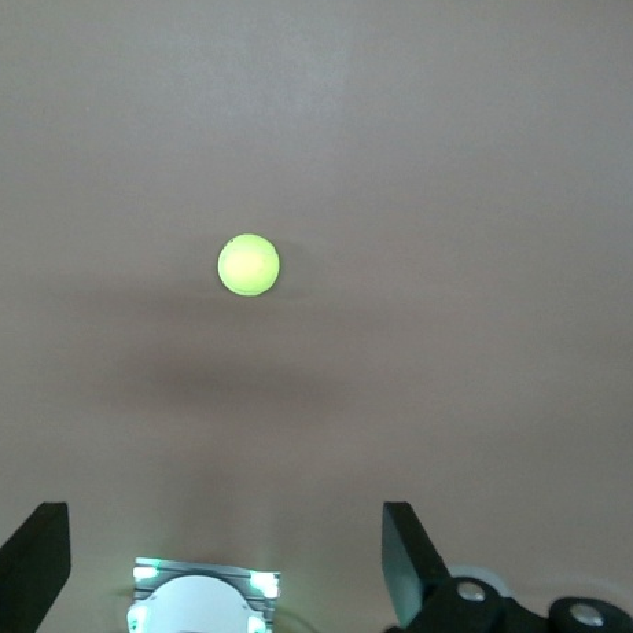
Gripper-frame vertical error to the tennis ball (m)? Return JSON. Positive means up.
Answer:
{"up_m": 0.076}
